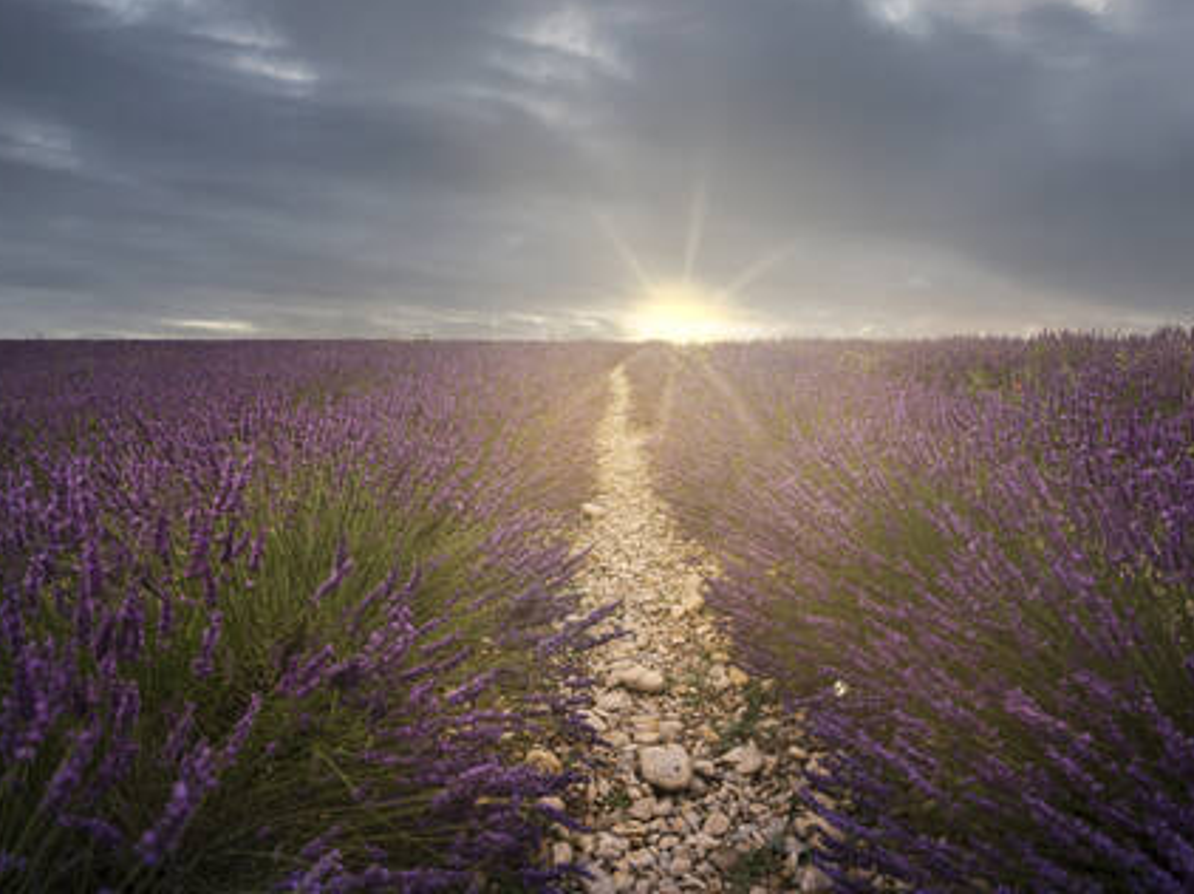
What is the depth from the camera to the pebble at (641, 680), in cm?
264.6
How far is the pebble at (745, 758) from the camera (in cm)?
215.8
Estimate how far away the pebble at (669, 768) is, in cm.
208.2
